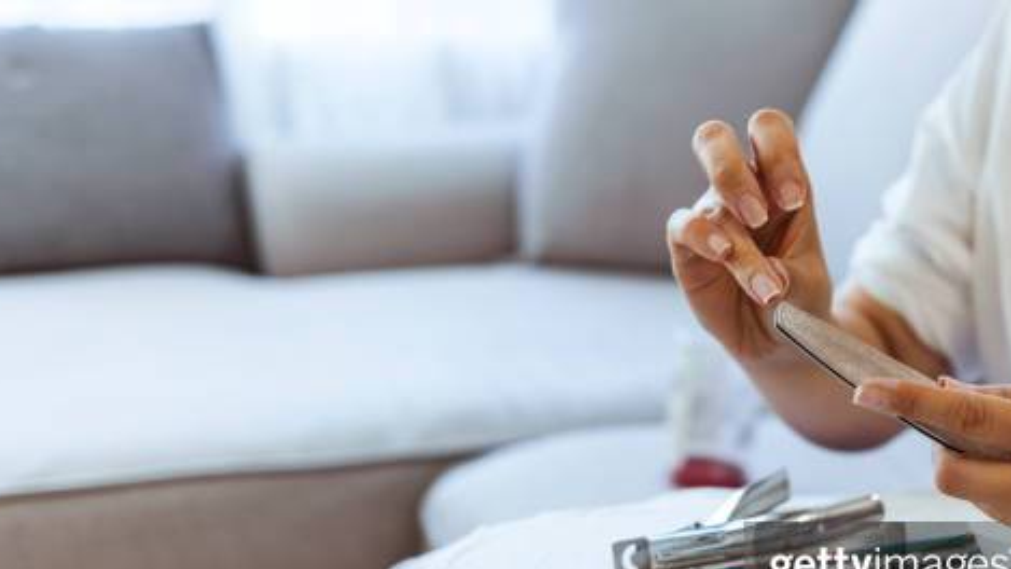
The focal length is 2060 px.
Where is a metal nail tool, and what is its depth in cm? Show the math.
Location: (744, 531)
Edges: (613, 561), (880, 501)
Span in the image = √((880 − 613)² + (561 − 501)²) = 274 px
Real span ≈ 14.0 cm
Depth = focal length × real span / span in the image = 2060 × 14.0 / 274 = 105.3 cm
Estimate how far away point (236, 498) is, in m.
1.429
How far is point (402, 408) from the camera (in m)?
1.502
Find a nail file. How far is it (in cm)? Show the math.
Location: (863, 367)
Edges: (777, 309), (1007, 460)
Span in the image = √((1007 − 777)² + (460 − 309)²) = 275 px
Real span ≈ 13.5 cm
Depth = focal length × real span / span in the image = 2060 × 13.5 / 275 = 101.1 cm
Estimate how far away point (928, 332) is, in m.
1.296
